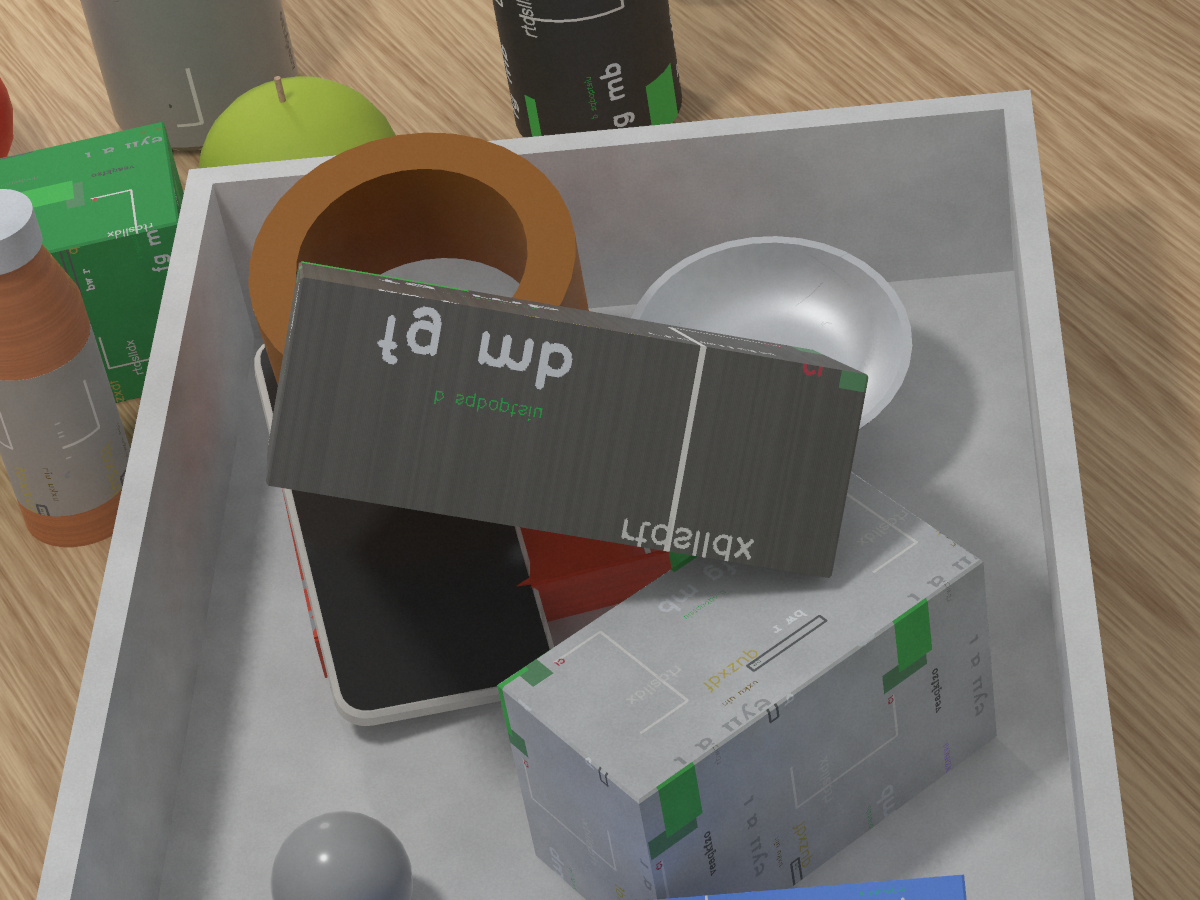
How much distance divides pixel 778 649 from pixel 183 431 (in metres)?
0.247

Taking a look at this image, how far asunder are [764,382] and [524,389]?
6.9cm

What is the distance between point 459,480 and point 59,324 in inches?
8.08

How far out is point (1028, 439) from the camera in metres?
1.065

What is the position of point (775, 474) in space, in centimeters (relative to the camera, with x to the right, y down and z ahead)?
(5.1, 0.7, 90.6)

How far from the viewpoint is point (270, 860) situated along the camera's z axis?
96.9cm

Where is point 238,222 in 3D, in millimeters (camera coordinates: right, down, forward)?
(-130, -82, 1128)

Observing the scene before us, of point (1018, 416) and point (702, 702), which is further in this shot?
point (1018, 416)

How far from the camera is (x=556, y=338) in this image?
0.896m

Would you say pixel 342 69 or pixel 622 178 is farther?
pixel 342 69

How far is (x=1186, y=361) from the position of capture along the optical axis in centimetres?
108.8

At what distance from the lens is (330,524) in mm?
1027

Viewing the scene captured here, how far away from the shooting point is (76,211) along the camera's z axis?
1.118m

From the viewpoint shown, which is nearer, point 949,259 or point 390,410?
point 390,410

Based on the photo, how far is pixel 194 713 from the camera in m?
1.022

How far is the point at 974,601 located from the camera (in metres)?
0.923

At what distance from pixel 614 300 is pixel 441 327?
0.261 meters
